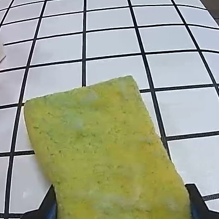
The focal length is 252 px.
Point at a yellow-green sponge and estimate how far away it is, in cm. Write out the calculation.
Position in the image: (107, 170)
Edges: (55, 194), (172, 162)
Apparent size = √((172 − 55)² + (194 − 162)²) = 121 px
Real size ≈ 5.7 cm
Depth = focal length × real size ÷ apparent size = 252 × 5.7 ÷ 121 = 11.9 cm
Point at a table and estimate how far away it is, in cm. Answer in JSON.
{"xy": [160, 27], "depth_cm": 21.3}
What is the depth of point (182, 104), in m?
0.16
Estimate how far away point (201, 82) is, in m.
0.17
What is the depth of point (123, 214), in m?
0.10
